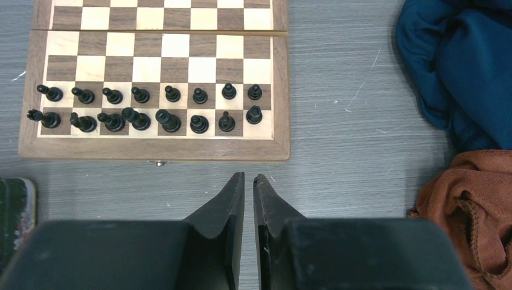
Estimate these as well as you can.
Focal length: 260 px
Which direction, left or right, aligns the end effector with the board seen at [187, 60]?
left
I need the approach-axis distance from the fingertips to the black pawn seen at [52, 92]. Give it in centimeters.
14 centimeters
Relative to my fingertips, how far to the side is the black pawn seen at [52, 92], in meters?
0.21 meters left
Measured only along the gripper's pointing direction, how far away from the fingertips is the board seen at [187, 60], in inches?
7 inches
